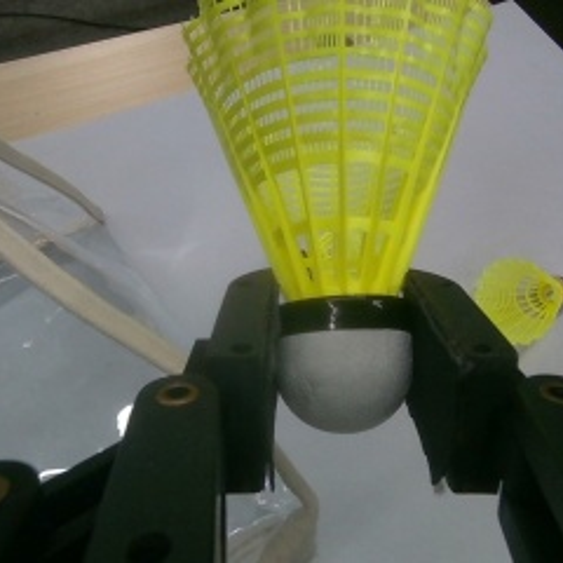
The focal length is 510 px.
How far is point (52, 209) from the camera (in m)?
0.358
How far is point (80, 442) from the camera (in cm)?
29.8
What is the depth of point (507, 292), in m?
0.391
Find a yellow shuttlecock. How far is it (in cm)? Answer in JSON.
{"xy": [524, 296], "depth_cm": 38.6}
